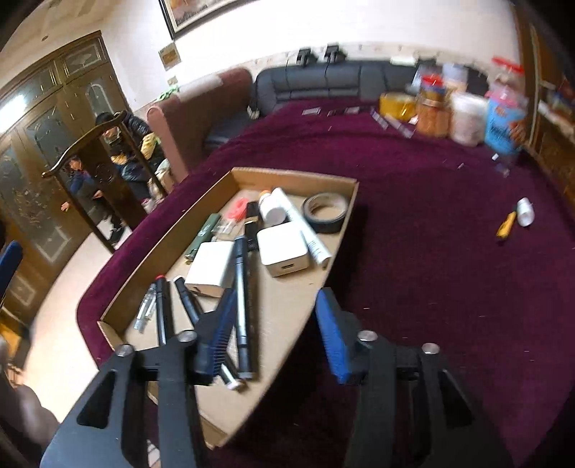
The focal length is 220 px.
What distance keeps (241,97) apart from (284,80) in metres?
0.37

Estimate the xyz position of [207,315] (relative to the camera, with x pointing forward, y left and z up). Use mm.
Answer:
(91, 30, -35)

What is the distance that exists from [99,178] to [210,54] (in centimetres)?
165.5

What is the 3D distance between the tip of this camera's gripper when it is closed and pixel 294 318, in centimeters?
7.2

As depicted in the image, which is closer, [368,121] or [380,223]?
[380,223]

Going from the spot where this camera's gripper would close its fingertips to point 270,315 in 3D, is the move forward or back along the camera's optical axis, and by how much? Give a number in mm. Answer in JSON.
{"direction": "forward", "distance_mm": 66}

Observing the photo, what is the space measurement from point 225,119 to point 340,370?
65.69 inches

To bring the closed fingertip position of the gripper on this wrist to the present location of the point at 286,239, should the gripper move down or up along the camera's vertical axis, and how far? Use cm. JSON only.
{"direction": "up", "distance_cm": 3.4}

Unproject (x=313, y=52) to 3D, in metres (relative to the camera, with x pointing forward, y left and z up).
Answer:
(1.187, -0.269, 1.336)

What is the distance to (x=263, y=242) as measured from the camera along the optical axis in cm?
22.8

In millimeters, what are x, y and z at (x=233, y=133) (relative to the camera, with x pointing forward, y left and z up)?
(1267, 269, 645)

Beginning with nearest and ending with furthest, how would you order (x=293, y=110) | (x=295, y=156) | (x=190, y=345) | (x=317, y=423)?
(x=190, y=345), (x=317, y=423), (x=295, y=156), (x=293, y=110)

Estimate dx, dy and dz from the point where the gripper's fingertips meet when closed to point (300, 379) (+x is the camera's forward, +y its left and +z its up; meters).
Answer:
(0.020, -0.018, -0.077)

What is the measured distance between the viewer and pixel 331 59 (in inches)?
43.53

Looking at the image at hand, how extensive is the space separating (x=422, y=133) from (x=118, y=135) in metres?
1.99

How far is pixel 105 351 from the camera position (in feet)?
0.62

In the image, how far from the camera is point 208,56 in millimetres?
1470

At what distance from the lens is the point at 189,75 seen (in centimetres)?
168.5

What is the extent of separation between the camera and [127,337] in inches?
8.00

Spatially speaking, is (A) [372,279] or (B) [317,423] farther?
(A) [372,279]

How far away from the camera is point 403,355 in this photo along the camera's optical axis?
0.07 meters

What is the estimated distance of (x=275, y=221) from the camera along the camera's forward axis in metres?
0.26

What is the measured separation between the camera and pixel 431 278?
6.97 inches

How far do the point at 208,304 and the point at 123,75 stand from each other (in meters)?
3.43

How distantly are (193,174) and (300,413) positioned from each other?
446mm

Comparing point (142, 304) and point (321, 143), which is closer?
point (142, 304)

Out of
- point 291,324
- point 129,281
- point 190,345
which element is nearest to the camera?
point 190,345
